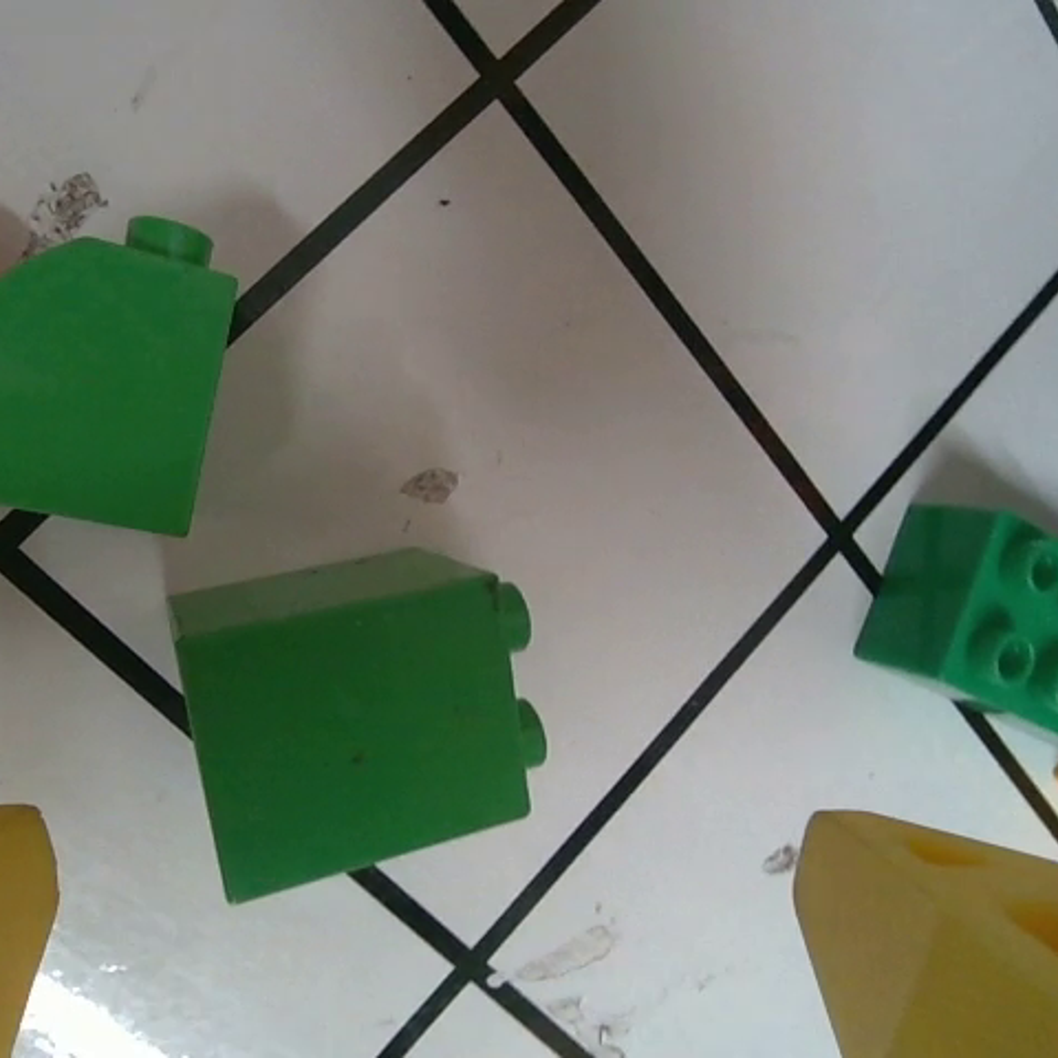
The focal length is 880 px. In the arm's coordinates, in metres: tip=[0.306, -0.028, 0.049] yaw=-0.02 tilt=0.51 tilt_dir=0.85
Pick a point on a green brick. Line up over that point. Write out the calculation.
Green brick: pixel (992, 611)
Going straight down, the gripper lands at: (396, 817)
Gap right in the image ≈ 0.110 m
Gap up in the image ≈ 0.016 m
Image right, in the arm's axes = (cos(yaw), sin(yaw)) = (cos(-0.02), sin(-0.02)) = (1.000, -0.020)
Image up, in the arm's axes = (-sin(yaw), cos(yaw)) = (0.020, 1.000)
Move = gap right × image right + gap up × image up = 0.110 × (1.000, -0.020) + 0.016 × (0.020, 1.000) = (0.110, 0.014) m
New position = tip + move = (0.306, -0.028) + (0.110, 0.014) = (0.416, -0.014) m
Distance to move = √(0.110² + 0.014²) = 0.111 m
Lined up to begin with (within 0.02 m)? 0.111 ≥ 0.02, so no
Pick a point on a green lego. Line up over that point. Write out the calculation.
Green lego: pixel (364, 732)
Going straight down, the gripper lands at: (396, 817)
Gap right in the image ≈ -0.003 m
Gap up in the image ≈ 0.010 m
Image right, in the arm's axes = (cos(yaw), sin(yaw)) = (cos(-0.02), sin(-0.02)) = (1.000, -0.020)
Image up, in the arm's axes = (-sin(yaw), cos(yaw)) = (0.020, 1.000)
Move = gap right × image right + gap up × image up = -0.003 × (1.000, -0.020) + 0.010 × (0.020, 1.000) = (-0.003, 0.010) m
New position = tip + move = (0.306, -0.028) + (-0.003, 0.010) = (0.303, -0.018) m
Distance to move = √((-0.003)² + 0.010²) = 0.010 m
Lined up to begin with (within 0.02 m)? 0.010 < 0.02, so yes
